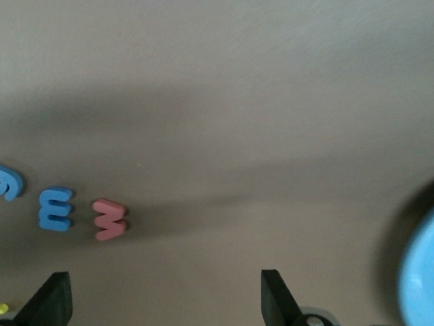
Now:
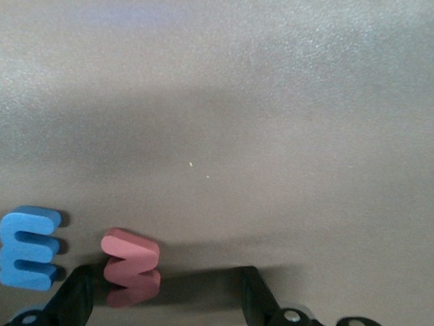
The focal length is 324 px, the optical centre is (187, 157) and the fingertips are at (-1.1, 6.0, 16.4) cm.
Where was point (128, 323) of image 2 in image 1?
[109, 244]
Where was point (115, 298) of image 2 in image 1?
[100, 235]
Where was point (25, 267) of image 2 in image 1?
[53, 219]
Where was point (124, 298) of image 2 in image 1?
[105, 235]
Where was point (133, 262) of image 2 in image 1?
[109, 215]
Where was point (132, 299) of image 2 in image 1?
[109, 235]
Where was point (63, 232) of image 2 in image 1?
[73, 200]
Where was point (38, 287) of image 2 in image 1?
[60, 229]
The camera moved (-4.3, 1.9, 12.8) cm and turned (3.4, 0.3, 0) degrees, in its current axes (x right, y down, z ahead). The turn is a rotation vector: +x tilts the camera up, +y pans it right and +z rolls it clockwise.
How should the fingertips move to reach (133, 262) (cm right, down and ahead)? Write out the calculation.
In image 1: (109, 215)
Lens distortion: small
Corrected for the turn = (109, 215) rotated by (-3.4, -0.3, 0) degrees = (106, 235)
Parallax in x = 106 - 133 = -27 px
Pixels from centre = 106 - 187 = -81 px
Depth = (focal length × move right - pixels from centre × move ahead) / parallax = (324 × (-4.3) - (-81) × 12.8) / (-27) = (-1393.2 - (-1036.8)) / (-27) = -356.4 / (-27) = 13.2 cm
Right of the camera = (x - centre x) × depth / focal length = (133 - 187) × 13.2 / 324 = -2.2 cm
Down from the camera = (y - centre y) × depth / focal length = (262 - 157) × 13.2 / 324 = 4.3 cm
From the fingertips = (right, down, depth) - fingertips = (-2.2, 4.3, 13.2) - (-1.1, 6.0, 16.4) = (-1.1, -1.7, -3.2) cm
Would closing now pinch that exact spot? no
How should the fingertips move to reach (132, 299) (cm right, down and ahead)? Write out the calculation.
In image 1: (109, 235)
Lens distortion: small
Corrected for the turn = (109, 235) rotated by (-3.4, -0.3, 0) degrees = (106, 256)
Parallax in y = 256 - 299 = -43 px
Pixels from centre = 256 - 157 = 99 px
Depth = (focal length × move down - pixels from centre × move ahead) / parallax = (324 × 1.9 - 99 × 12.8) / (-43) = (615.6 - 1267.2) / (-43) = -651.6 / (-43) = 15.2 cm
Right of the camera = (x - centre x) × depth / focal length = (132 - 187) × 15.2 / 324 = -2.6 cm
Down from the camera = (y - centre y) × depth / focal length = (299 - 157) × 15.2 / 324 = 6.7 cm
From the fingertips = (right, down, depth) - fingertips = (-2.6, 6.7, 15.2) - (-1.1, 6.0, 16.4) = (-1.5, 0.7, -1.2) cm
Would closing now pinch that exact spot? yes
